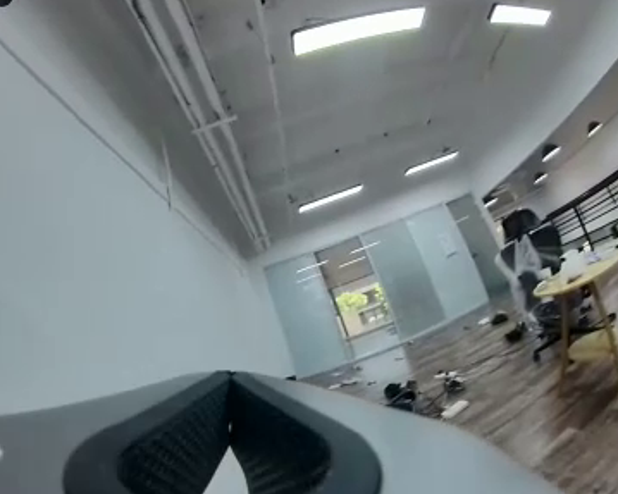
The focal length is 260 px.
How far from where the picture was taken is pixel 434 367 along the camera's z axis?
3.044m

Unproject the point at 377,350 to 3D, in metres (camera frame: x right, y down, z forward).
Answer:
(1.394, 1.981, 5.015)

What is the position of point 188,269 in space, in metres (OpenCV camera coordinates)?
(-0.849, 0.164, 1.707)

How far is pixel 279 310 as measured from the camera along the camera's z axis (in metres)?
5.108

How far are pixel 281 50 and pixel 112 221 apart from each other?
253.6 cm

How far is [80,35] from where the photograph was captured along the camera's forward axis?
82.8cm

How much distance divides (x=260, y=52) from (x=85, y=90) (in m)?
1.997

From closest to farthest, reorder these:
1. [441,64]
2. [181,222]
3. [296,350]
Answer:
[181,222]
[441,64]
[296,350]

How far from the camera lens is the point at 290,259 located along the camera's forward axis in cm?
539.3

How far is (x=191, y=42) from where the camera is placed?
1.193 metres

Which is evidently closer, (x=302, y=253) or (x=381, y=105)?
(x=381, y=105)

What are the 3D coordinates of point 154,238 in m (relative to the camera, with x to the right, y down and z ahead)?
(-0.859, -0.050, 1.277)

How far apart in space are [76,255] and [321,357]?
16.067 feet

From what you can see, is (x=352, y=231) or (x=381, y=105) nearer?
(x=381, y=105)

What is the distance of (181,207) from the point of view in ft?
6.336

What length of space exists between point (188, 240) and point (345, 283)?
388.6 cm

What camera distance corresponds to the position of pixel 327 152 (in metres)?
4.673

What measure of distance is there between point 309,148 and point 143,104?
9.892ft

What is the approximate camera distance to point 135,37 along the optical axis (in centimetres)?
143.9

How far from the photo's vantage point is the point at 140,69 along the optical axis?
1719 millimetres

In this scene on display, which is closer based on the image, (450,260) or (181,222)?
(181,222)

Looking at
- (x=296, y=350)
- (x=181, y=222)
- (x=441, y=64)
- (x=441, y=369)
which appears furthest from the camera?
(x=296, y=350)

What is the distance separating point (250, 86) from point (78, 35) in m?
2.045
